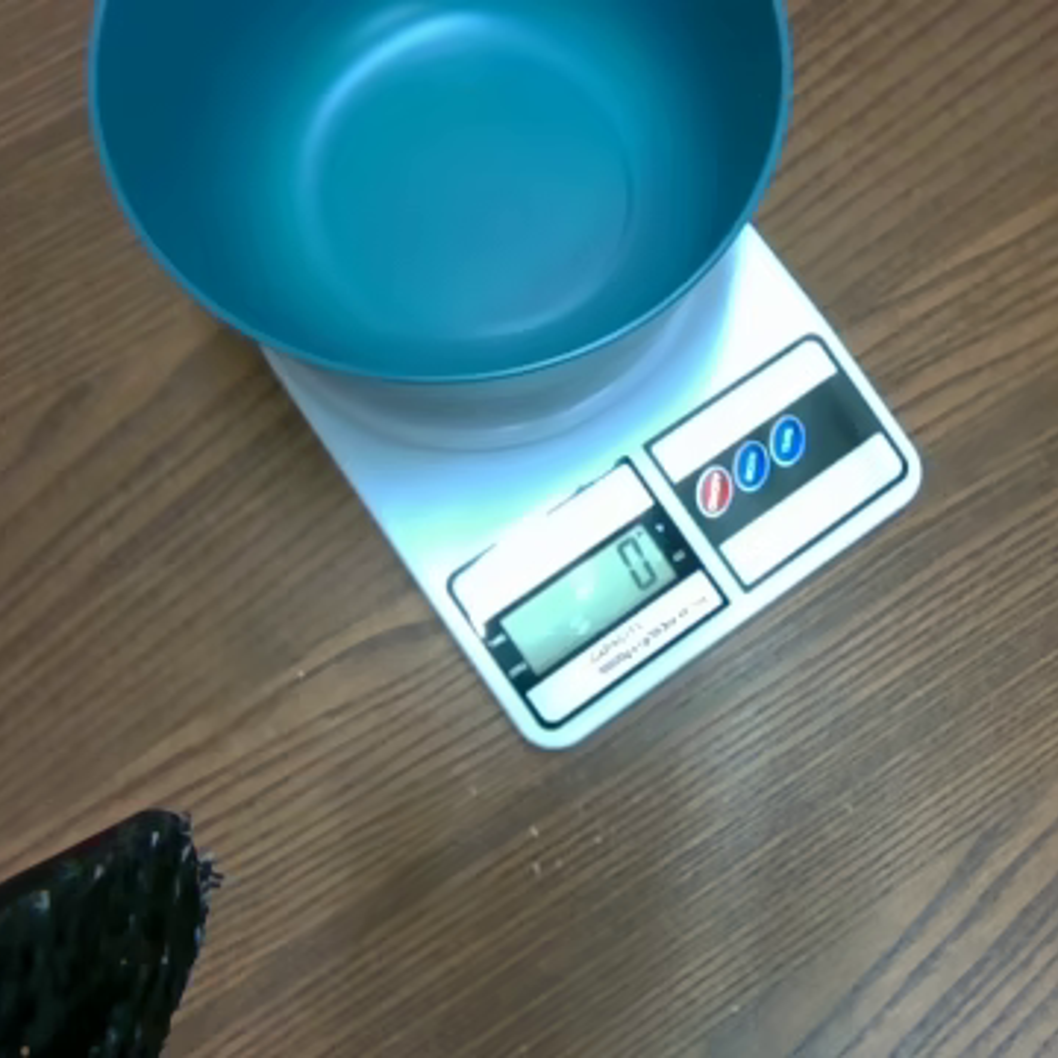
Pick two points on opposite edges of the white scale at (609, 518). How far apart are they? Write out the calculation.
Actual size: about 15.0 cm
Edges: (405, 560), (800, 294)
Size in pixels = sqrt((800 - 405)^2 + (560 - 294)^2) = 476 px
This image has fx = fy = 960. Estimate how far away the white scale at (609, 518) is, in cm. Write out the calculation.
Depth = focal length * actual size / size in pixels = 960 * 15.0 / 476 = 30.3 cm
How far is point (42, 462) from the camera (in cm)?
30.8
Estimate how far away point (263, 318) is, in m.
0.243
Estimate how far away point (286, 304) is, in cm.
26.6
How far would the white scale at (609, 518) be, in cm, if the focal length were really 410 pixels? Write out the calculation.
Depth = focal length * actual size / size in pixels = 410 * 15.0 / 476 = 12.9 cm
